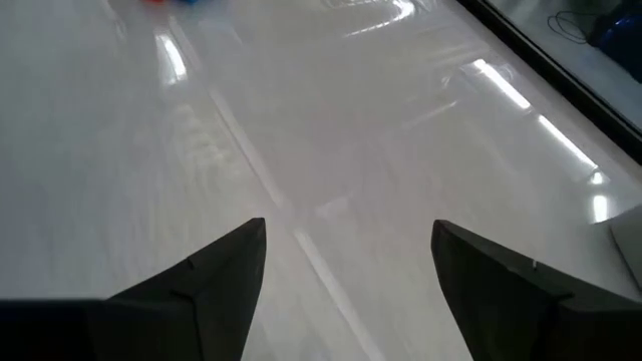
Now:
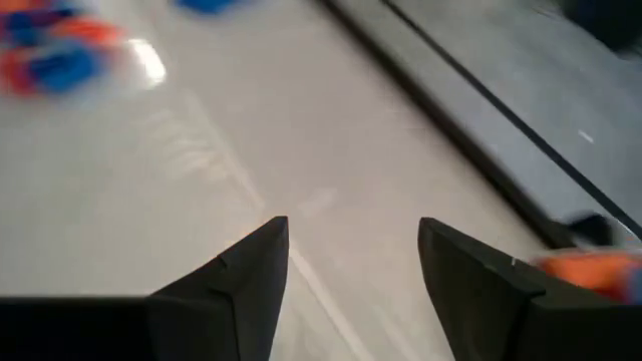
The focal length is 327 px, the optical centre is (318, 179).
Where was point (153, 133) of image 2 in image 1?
[279, 47]
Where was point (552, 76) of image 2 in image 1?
hidden
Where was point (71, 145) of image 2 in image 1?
[202, 47]
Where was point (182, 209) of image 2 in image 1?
[316, 113]
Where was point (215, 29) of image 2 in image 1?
out of view
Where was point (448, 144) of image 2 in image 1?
[555, 92]
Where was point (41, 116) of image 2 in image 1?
[171, 20]
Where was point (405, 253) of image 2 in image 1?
[535, 178]
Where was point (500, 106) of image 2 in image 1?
hidden
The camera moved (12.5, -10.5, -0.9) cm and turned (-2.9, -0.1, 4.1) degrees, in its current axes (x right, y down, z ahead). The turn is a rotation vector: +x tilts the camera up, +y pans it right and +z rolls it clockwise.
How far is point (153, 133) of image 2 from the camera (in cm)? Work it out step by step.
Same point in image 1: (279, 47)
Lens distortion: small
Without the rotation = (279, 47) rotated by (2.9, 0.1, -4.1) degrees = (269, 31)
Parallax in x = 269 - 153 = 116 px
Pixels from centre = 269 - 318 = -49 px
Depth = (focal length * move right - pixels from centre * move ahead) / parallax = (327 * 12.5 - (-49) * (-0.9)) / 116 = (4087.5 - 44.1) / 116 = 4043.4 / 116 = 34.9 cm
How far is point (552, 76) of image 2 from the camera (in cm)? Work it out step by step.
Same point in image 1: hidden, so can't triangulate
Depth by eye: about 187.8 cm
